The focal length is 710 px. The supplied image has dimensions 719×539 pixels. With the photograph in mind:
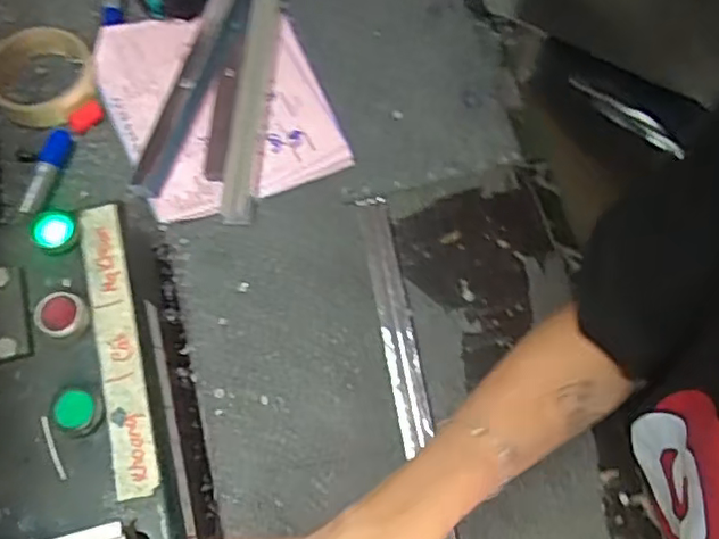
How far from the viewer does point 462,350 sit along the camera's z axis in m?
0.512

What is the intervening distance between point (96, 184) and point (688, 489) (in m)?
0.467

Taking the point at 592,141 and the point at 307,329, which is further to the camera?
the point at 592,141

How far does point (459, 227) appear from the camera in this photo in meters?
0.560

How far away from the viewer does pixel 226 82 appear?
0.604 metres

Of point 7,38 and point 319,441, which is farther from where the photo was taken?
point 7,38

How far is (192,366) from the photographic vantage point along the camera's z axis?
0.510m

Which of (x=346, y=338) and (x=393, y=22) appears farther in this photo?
(x=393, y=22)

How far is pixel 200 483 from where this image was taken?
47.1 cm

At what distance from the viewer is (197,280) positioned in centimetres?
53.9

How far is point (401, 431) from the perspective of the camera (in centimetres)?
48.0

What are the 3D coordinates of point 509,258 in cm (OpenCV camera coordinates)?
(11.5, -0.8, 54.7)

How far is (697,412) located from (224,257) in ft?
1.152

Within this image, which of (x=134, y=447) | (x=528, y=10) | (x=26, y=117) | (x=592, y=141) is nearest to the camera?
(x=134, y=447)

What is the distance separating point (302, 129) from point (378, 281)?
15.2 centimetres

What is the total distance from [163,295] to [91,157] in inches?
5.33

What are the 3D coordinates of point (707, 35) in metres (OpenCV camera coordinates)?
(0.623, -0.417, 1.307)

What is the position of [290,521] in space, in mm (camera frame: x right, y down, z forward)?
(-46, 167, 461)

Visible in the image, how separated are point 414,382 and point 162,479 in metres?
0.181

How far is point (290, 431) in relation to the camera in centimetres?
48.5

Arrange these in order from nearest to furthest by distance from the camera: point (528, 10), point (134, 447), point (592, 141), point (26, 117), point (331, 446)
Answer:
point (134, 447)
point (331, 446)
point (26, 117)
point (528, 10)
point (592, 141)

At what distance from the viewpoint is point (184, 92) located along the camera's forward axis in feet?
1.946

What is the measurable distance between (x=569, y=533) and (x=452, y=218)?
0.809 feet
